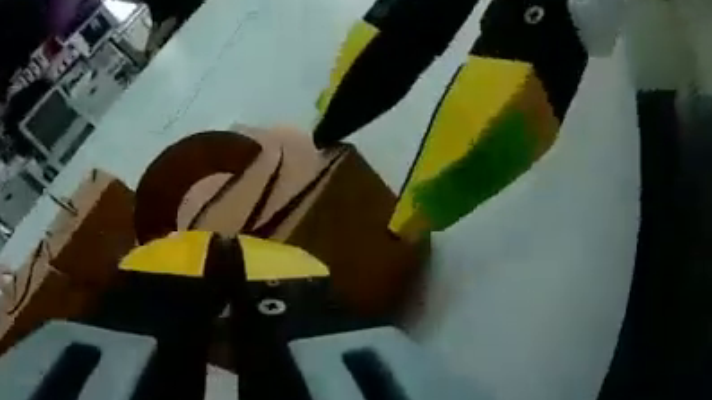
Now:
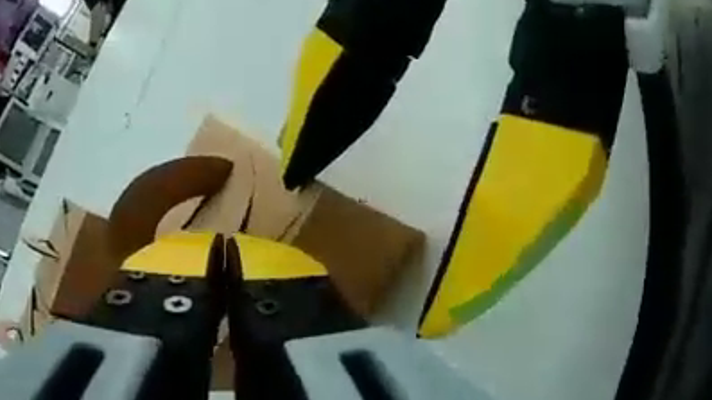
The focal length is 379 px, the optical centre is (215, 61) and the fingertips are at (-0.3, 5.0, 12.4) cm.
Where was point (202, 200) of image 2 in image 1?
[228, 178]
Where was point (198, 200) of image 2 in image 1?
[225, 176]
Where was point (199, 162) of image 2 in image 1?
[233, 139]
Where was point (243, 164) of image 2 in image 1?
[271, 147]
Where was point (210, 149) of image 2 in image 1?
[244, 131]
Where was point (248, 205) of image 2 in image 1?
[269, 181]
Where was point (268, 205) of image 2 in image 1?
[291, 176]
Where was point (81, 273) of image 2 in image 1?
[93, 240]
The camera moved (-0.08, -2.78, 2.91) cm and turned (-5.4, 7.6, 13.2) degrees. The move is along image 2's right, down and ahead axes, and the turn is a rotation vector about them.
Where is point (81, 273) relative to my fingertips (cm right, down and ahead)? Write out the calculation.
Match in image 1: (93, 240)
Lens distortion: too large to triangulate
Depth by eye ~ 25.7 cm
Right of the camera ~ -10.8 cm
Down from the camera ~ 17.1 cm
From the fingertips = (right, down, depth) - fingertips = (-10.8, 17.1, 25.7) - (-0.3, 5.0, 12.4) = (-10.5, 12.1, 13.3) cm
Is that point where the fingertips would close? no
